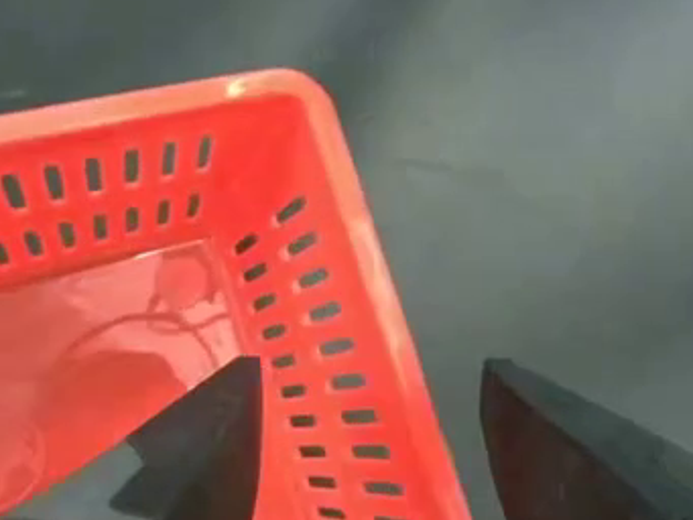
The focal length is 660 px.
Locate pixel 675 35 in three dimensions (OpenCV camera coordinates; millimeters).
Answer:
(87, -60, 179)

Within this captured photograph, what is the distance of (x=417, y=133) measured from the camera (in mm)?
150

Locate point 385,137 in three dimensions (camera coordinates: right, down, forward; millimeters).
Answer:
(8, -27, 147)

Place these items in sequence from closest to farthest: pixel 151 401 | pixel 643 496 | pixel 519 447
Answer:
pixel 643 496 < pixel 519 447 < pixel 151 401

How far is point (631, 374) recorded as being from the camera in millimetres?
161

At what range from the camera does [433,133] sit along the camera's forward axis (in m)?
0.151

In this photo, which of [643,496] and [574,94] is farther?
[574,94]

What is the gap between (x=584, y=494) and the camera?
0.074m

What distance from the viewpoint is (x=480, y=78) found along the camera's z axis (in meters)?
0.157

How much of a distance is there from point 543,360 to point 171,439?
104 mm

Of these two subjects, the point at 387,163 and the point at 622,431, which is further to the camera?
the point at 387,163

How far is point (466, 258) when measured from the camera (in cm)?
15.0

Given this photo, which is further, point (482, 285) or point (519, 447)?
point (482, 285)

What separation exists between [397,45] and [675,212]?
8.4 centimetres

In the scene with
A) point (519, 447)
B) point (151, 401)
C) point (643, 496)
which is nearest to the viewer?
point (643, 496)

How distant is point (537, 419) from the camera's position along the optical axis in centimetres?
8.6

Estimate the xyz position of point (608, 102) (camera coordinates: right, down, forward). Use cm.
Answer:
(6.6, -4.0, 16.9)

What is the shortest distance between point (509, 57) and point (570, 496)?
0.114 m

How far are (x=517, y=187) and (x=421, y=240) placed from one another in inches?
1.11

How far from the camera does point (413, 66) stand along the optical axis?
0.498ft

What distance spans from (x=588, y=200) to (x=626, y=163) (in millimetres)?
16

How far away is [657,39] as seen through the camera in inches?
6.96

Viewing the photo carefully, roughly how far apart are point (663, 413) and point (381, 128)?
0.097 metres
